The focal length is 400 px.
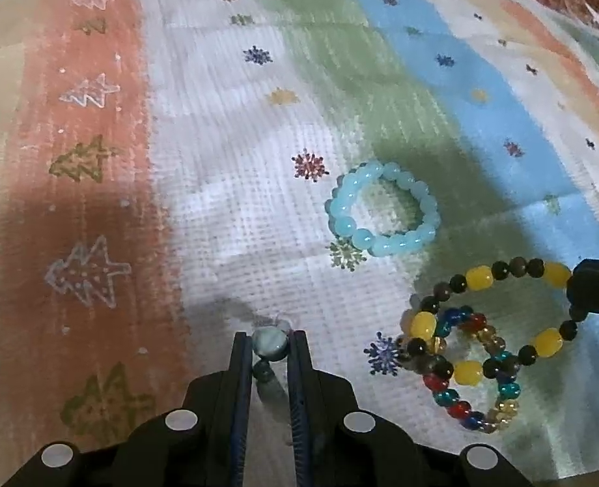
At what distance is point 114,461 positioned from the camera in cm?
6.2

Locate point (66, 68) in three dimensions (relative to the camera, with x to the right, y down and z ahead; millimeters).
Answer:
(-170, -131, 239)

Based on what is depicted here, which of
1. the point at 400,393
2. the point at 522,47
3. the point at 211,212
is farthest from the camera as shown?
the point at 522,47

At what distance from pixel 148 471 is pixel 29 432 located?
0.118 meters

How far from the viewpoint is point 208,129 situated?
9.19 inches

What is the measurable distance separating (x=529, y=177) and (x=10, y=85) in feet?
1.344

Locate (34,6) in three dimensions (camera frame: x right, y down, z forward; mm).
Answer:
(-256, -239, 279)

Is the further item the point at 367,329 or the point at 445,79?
the point at 445,79

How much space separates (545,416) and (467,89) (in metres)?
0.280

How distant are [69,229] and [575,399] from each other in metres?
0.310

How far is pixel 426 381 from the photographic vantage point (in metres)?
0.182

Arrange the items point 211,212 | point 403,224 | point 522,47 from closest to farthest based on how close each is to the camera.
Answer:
point 211,212 → point 403,224 → point 522,47

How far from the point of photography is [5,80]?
22.3 cm

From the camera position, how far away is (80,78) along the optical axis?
0.773ft

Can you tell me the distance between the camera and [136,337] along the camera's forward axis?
6.45 inches

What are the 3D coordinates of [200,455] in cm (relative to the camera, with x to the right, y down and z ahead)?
(-1.9, 4.3, 7.0)

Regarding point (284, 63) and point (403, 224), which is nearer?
point (403, 224)

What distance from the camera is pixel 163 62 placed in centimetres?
25.8

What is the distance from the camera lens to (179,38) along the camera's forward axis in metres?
0.278

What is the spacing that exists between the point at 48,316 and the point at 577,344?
310 mm

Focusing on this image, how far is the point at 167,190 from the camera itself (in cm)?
20.6

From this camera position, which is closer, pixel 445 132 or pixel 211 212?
pixel 211 212

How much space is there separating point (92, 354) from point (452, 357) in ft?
0.572
